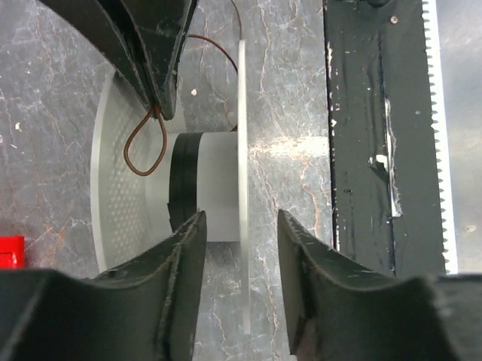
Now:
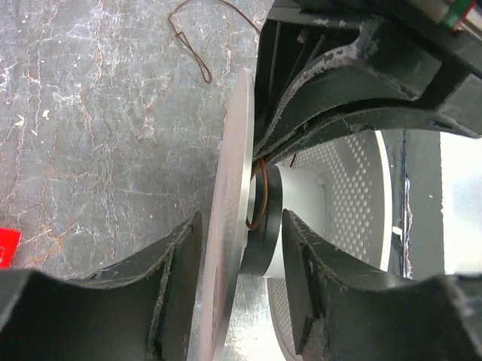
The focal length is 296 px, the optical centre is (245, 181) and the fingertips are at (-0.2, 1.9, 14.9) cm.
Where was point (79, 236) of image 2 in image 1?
[76, 228]
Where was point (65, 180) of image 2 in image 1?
[51, 183]
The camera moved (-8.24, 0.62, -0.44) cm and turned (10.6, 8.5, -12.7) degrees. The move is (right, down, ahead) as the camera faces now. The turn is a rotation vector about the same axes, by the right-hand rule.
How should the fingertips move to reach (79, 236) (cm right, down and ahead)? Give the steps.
In image 1: (76, 228)
Lens distortion: small
With the camera's turn undone = (76, 228) rotated by (-10.6, -8.5, 12.7) degrees = (-10, 244)
Parallax in x = -10 - 79 = -89 px
Pixels from centre = -10 - 245 = -255 px
Depth = (focal length · move right - pixels from centre · move ahead) / parallax = (296 · (-8.24) - (-255) · (-0.44)) / (-89) = (-2439.04 - 112.2) / (-89) = -2551.24 / (-89) = 28.7 cm
Right of the camera ≈ -16.3 cm
Down from the camera ≈ 5.4 cm
From the fingertips = (right, down, depth) - fingertips = (-16.3, 5.4, 28.7) - (-0.2, 1.9, 14.9) = (-16.1, 3.5, 13.8) cm
Between the fingers? no
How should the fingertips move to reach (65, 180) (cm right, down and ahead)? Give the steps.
In image 1: (51, 183)
Lens distortion: small
With the camera's turn undone = (51, 183) rotated by (-10.6, -8.5, 12.7) degrees = (-21, 188)
Parallax in x = -21 - 65 = -86 px
Pixels from centre = -21 - 245 = -266 px
Depth = (focal length · move right - pixels from centre · move ahead) / parallax = (296 · (-8.24) - (-266) · (-0.44)) / (-86) = (-2439.04 - 117.04) / (-86) = -2556.08 / (-86) = 29.7 cm
Right of the camera ≈ -18.3 cm
Down from the camera ≈ 0.0 cm
From the fingertips = (right, down, depth) - fingertips = (-18.3, 0.0, 29.7) - (-0.2, 1.9, 14.9) = (-18.1, -1.9, 14.8) cm
Between the fingers? no
